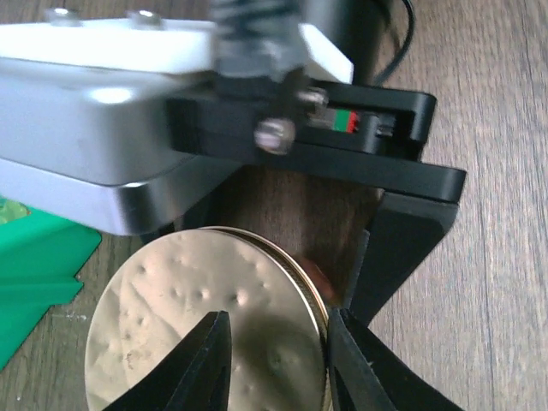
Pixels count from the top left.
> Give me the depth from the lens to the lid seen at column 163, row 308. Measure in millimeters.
108 millimeters
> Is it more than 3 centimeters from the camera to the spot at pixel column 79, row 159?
yes
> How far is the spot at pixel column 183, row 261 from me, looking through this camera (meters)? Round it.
0.11 meters
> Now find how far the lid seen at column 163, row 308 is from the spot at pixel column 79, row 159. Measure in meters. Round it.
0.07 meters
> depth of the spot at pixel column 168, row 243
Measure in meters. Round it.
0.11 meters
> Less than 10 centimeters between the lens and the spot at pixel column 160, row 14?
no
